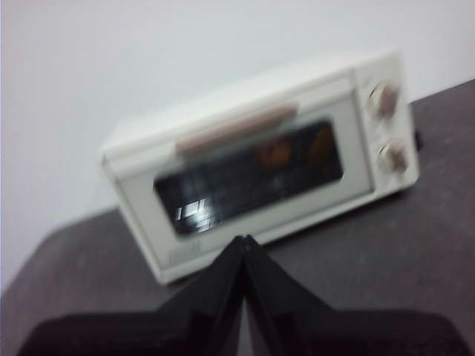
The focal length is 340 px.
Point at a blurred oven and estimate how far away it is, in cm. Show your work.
Location: (246, 104)
Edges: (121, 211), (405, 99)
Apparent size = √((405 - 121)² + (211 - 99)²) = 305 px
Physical size ≈ 35.1 cm
Distance = focal length × physical size / apparent size = 340 × 35.1 / 305 = 39.1 cm
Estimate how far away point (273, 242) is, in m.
0.467
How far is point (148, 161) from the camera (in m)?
0.365
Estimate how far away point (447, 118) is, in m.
0.672
